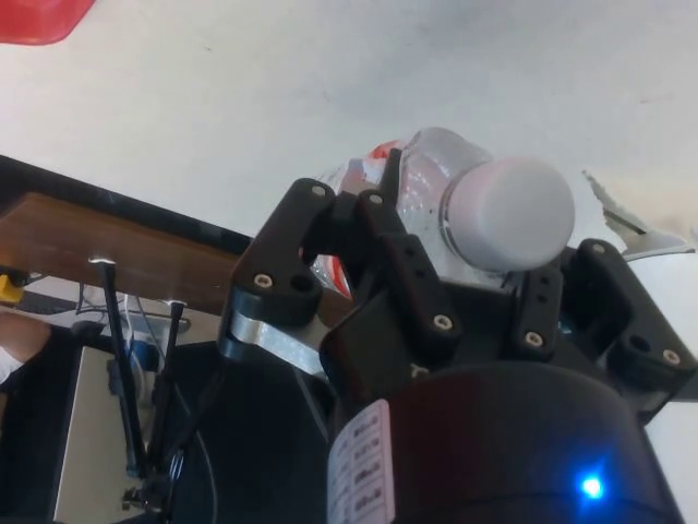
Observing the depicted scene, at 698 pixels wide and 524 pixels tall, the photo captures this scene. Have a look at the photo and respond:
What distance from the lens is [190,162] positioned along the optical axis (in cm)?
57.9

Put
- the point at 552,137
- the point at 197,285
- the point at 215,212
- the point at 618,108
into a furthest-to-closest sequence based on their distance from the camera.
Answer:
1. the point at 197,285
2. the point at 215,212
3. the point at 552,137
4. the point at 618,108

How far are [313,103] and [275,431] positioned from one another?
1.255 meters

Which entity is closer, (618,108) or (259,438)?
(618,108)

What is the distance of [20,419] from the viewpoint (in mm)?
3109

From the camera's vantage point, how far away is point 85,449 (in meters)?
1.345

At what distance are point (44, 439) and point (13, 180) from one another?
2.565 metres

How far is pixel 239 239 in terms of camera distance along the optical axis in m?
0.937

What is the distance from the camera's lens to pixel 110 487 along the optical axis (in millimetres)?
1437

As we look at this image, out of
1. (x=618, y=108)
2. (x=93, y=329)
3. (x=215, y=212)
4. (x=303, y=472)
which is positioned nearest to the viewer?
(x=618, y=108)

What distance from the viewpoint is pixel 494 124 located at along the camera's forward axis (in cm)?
47.6

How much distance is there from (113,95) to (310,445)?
46.60 inches

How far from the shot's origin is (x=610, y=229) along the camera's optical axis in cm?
61.3

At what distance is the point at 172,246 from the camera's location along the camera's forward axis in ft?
3.079

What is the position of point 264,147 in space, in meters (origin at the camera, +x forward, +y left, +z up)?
(0.540, 0.070, 0.103)

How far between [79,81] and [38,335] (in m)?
1.430

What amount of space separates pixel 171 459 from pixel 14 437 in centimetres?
247.6

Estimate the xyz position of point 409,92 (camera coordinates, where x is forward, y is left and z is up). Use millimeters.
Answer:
(444, -39, 121)

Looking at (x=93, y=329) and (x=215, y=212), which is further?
(x=93, y=329)

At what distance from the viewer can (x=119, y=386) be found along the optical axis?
3.450ft

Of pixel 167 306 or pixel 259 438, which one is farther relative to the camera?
pixel 259 438

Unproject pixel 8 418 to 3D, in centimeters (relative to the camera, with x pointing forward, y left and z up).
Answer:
(316.2, 162.1, -68.4)

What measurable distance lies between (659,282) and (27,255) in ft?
2.989
